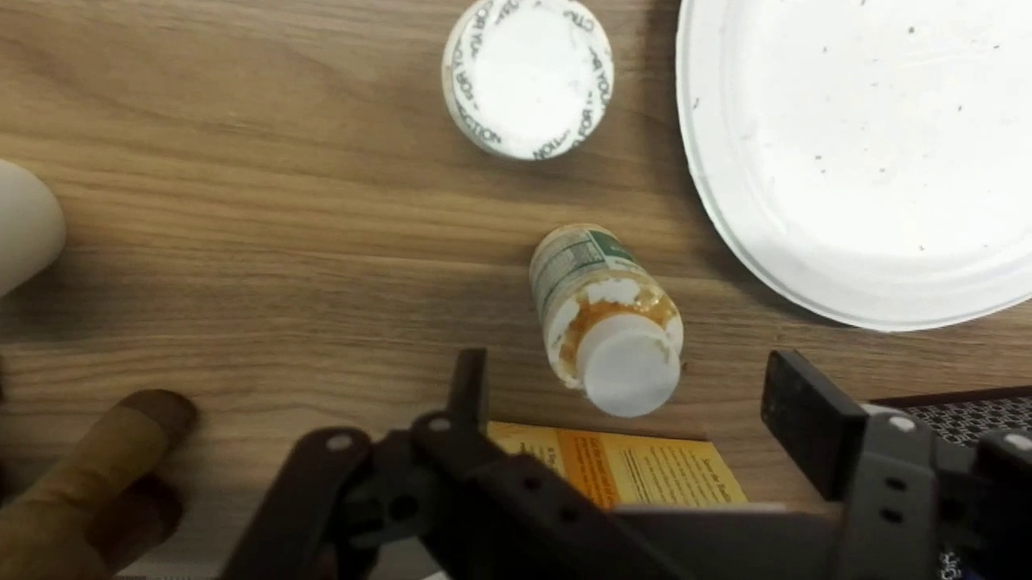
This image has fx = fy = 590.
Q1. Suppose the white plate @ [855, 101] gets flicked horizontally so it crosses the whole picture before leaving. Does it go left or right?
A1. left

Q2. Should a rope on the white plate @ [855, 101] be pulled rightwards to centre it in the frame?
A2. no

